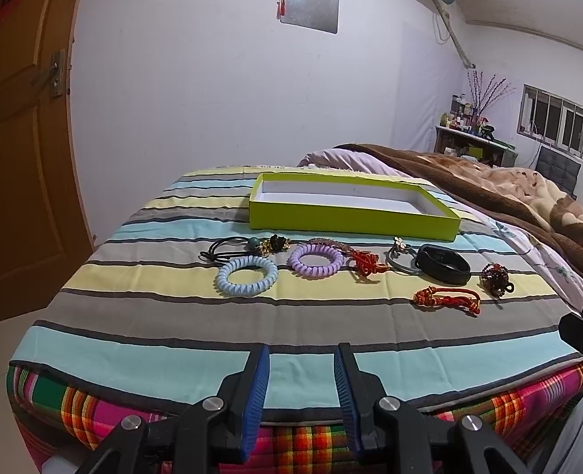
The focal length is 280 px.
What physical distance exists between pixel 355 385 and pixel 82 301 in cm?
24.7

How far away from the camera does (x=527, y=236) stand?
0.502 metres

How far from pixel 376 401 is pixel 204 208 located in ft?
1.202

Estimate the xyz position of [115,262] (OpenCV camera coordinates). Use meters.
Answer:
(-0.194, 0.021, 0.259)

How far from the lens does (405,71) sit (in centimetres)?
176.6

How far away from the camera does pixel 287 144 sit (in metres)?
1.572

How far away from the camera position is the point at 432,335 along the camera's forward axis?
0.182m

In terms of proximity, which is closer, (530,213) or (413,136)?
(530,213)

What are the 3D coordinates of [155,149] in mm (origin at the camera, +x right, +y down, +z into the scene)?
(-667, -449, 1203)

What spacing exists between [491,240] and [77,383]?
0.520 meters

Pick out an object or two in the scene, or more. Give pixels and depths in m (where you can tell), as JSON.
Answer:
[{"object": "red knotted cord", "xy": [447, 301]}, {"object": "black wristband", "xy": [442, 264]}, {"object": "striped cloth", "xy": [172, 324], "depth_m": 0.185}, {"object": "shallow lime-green box", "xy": [352, 223], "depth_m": 0.327}, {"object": "pale blue coil band", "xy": [247, 275]}, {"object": "purple coil band", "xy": [317, 259]}]

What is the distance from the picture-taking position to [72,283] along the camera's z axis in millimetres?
222

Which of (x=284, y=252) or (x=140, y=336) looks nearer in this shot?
(x=140, y=336)

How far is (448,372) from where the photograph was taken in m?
0.148

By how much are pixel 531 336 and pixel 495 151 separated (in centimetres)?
258.5

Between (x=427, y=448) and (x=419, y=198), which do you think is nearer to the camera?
(x=427, y=448)

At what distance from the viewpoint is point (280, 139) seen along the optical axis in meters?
1.534

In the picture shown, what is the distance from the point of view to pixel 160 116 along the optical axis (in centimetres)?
114.6
